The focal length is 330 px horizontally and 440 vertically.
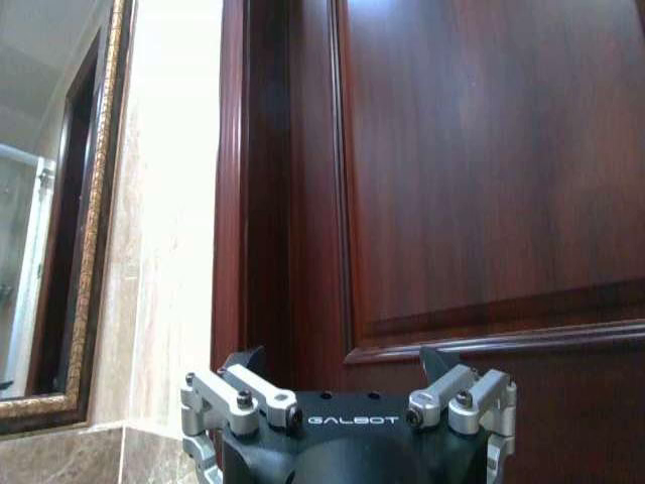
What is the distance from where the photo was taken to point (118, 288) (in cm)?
79.7

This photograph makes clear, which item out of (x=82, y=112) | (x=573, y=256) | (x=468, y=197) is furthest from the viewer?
(x=82, y=112)

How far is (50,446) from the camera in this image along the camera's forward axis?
0.64m

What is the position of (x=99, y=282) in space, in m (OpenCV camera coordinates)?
(-0.528, 0.064, 0.754)

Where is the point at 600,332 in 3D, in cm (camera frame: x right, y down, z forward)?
(27.0, 6.4, 32.5)

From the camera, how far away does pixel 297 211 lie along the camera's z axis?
0.63 meters

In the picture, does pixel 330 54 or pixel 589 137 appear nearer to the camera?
pixel 589 137

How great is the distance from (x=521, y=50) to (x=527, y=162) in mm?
115

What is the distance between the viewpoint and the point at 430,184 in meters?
0.47

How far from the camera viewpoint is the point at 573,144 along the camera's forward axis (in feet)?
1.20

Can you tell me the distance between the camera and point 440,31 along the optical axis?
0.50m

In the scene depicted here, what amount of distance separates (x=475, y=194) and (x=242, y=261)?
14.38 inches

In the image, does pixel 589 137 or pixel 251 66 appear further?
pixel 251 66

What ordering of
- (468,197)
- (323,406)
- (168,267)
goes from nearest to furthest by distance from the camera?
(323,406)
(468,197)
(168,267)

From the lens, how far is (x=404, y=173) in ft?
1.64

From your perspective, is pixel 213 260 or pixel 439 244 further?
pixel 213 260

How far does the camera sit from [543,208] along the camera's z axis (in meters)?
0.38

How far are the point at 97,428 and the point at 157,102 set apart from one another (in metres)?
0.64

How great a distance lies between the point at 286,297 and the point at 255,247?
0.09m

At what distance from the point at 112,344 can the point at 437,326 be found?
738mm

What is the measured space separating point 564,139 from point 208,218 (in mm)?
591

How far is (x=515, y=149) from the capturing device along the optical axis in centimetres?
40.5

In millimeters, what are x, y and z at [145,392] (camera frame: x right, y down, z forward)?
(-392, 237, 702)
